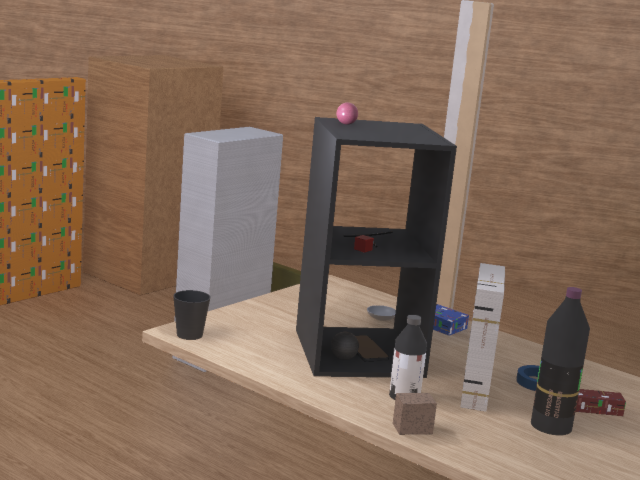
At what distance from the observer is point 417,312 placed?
2351mm

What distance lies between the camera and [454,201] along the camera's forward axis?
3.60 m

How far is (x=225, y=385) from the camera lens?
3795 mm

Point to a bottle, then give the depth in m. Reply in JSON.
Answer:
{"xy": [561, 367], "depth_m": 2.027}

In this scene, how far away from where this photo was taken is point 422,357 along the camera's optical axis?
2.14 meters

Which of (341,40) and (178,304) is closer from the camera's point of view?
(178,304)

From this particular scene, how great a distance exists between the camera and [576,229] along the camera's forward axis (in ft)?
17.09

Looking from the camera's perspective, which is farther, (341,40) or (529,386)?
(341,40)

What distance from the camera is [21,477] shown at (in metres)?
3.02

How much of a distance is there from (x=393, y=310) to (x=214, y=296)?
4.281ft

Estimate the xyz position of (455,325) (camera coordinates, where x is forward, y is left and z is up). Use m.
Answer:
(2.589, -0.358, -0.226)

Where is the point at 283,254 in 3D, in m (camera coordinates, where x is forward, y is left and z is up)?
(5.482, 0.204, -0.081)

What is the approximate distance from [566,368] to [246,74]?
3541 millimetres

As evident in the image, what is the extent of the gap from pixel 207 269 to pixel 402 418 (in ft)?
6.25

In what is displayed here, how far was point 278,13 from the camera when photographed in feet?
16.87

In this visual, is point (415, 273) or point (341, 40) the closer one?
point (415, 273)

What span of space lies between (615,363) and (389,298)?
1.96 m

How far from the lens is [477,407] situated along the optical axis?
214.9 cm
